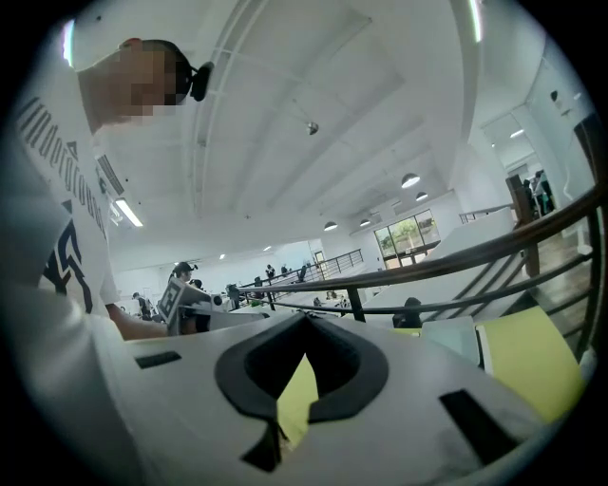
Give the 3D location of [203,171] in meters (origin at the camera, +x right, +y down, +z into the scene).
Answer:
(-2.164, -1.506, 2.518)

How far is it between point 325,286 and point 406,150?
5.535 metres

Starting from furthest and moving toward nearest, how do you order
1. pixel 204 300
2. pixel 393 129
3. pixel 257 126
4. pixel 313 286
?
pixel 393 129 > pixel 257 126 > pixel 313 286 > pixel 204 300

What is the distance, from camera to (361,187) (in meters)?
5.873

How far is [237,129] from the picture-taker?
2.257m

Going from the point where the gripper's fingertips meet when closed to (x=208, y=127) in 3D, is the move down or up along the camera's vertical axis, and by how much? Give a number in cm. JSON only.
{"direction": "up", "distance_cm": 190.9}

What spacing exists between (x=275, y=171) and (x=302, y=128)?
1501 mm

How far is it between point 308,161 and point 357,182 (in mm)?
2643

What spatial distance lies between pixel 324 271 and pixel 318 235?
1.841m

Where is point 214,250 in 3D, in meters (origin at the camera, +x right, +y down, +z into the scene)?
(-3.236, 0.306, 4.622)

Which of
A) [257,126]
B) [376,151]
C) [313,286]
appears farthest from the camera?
[376,151]

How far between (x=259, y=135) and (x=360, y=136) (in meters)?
2.622

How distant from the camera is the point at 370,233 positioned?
7644mm

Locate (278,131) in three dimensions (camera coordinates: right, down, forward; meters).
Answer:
(-0.572, -2.416, 2.666)

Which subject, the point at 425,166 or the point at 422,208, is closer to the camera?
the point at 425,166

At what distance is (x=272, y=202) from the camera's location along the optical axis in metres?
5.470

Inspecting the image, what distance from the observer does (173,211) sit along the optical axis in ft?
11.105

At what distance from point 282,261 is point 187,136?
19.711ft

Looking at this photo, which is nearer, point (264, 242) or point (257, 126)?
point (257, 126)

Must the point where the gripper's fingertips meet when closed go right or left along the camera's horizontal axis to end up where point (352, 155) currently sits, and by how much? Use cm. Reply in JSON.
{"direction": "right", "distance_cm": 149.5}

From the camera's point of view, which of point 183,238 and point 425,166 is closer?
point 183,238

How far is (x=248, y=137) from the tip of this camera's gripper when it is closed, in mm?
3541

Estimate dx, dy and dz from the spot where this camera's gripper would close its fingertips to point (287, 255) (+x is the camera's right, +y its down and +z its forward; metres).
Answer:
(-0.862, 0.653, 6.913)

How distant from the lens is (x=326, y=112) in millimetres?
2481

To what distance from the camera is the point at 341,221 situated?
322.00 inches

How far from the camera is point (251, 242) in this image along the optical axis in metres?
5.410

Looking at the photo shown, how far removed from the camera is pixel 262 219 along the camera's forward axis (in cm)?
569.7
